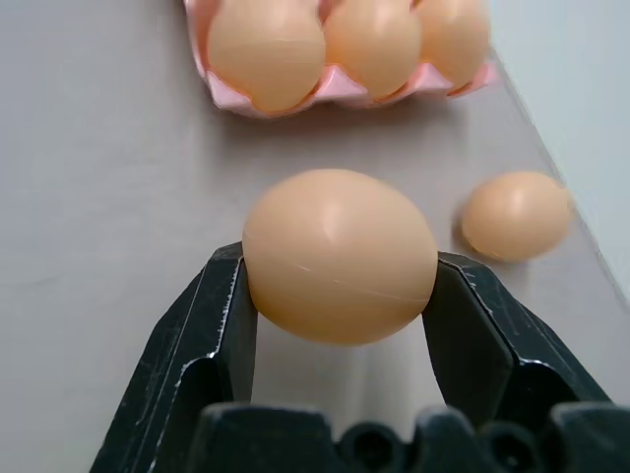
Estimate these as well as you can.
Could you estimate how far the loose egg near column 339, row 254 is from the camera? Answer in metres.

0.075 metres.

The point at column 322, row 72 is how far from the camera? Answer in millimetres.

135 millimetres.

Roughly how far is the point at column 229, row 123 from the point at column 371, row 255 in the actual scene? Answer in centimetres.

9.4 centimetres.

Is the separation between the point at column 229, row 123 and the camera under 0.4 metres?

Yes.

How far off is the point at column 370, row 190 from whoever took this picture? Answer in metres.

0.084 metres.

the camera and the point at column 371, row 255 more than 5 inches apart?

No.

